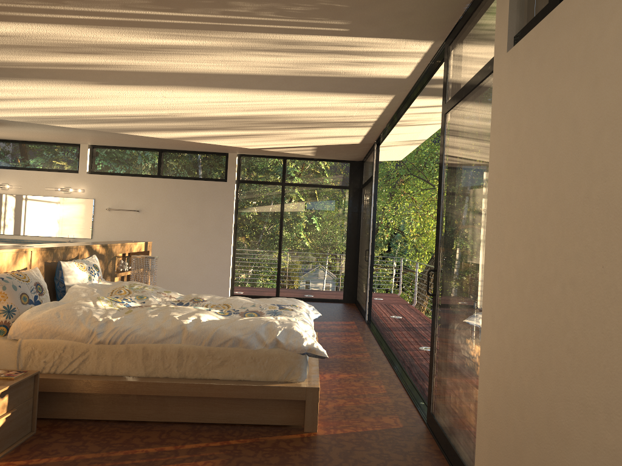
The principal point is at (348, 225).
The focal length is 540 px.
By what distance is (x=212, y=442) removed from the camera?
9.75 ft

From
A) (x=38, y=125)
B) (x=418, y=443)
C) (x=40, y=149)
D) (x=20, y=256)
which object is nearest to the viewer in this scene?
(x=418, y=443)

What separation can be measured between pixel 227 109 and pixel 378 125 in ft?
6.73

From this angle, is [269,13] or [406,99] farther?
[406,99]

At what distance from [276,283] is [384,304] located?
192cm

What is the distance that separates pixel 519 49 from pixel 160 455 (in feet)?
8.46

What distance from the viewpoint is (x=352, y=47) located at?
3.41 metres

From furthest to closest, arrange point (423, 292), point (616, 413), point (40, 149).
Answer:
point (423, 292) > point (40, 149) > point (616, 413)

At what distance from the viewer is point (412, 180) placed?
14.7 metres

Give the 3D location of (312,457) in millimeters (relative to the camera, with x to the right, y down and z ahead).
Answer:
(-192, 1234, 2842)

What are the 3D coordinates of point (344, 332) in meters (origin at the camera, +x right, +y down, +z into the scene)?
(-0.05, 1.31, 6.51)

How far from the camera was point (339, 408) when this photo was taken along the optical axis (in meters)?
3.67

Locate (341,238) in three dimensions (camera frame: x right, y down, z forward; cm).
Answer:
(-12, 24, 935)

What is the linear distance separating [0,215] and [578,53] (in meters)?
9.70

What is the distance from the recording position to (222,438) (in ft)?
9.97

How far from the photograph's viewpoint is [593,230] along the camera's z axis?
4.79 feet

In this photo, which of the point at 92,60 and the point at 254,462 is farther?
the point at 92,60

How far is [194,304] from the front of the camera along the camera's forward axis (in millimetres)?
4203

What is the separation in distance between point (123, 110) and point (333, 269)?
215 inches

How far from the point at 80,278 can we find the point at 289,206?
5.25m

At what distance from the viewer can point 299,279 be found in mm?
9289

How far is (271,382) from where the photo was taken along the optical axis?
3262mm
